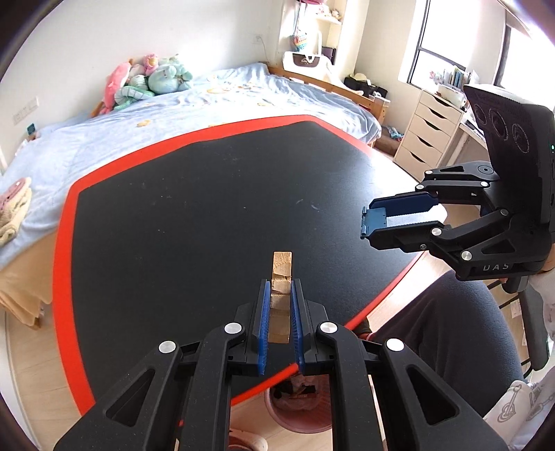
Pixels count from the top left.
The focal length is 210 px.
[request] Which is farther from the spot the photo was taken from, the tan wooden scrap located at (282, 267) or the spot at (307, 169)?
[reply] spot at (307, 169)
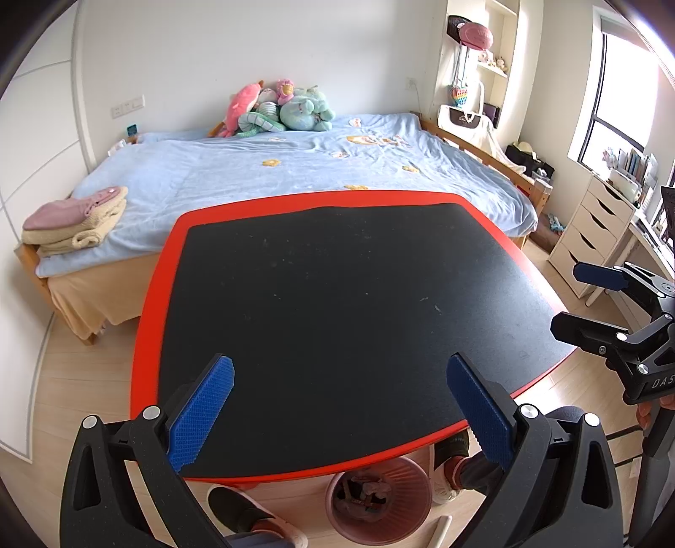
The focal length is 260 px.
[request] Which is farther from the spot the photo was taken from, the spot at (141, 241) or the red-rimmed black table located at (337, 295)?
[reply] spot at (141, 241)
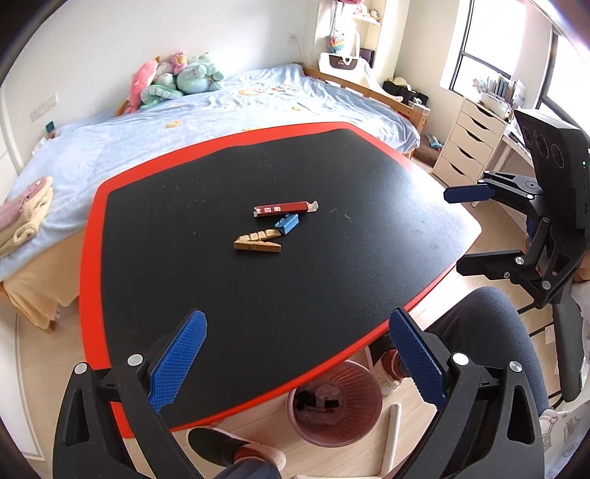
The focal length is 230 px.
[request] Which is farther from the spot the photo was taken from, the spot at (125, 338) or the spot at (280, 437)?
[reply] spot at (280, 437)
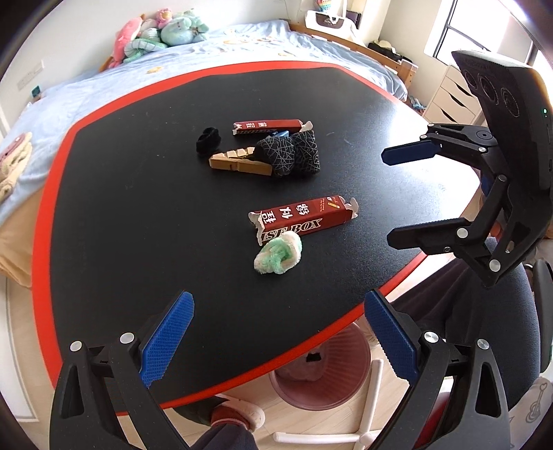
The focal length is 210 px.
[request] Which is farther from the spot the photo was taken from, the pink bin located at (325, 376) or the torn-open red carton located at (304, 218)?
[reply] pink bin
